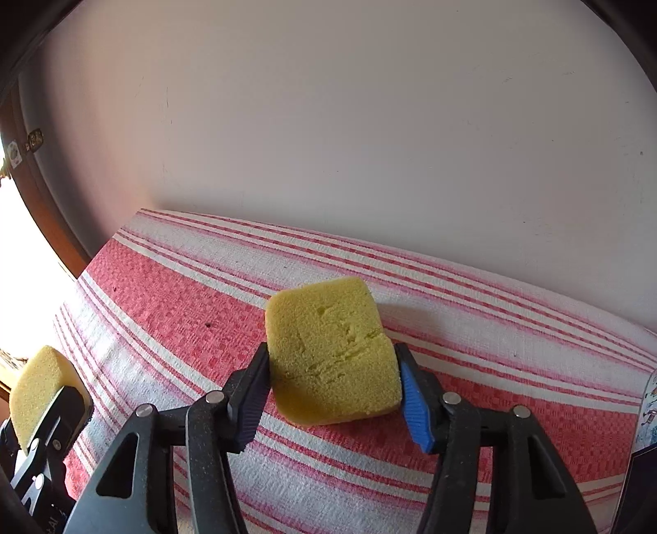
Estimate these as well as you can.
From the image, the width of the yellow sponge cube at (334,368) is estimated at 57 mm.
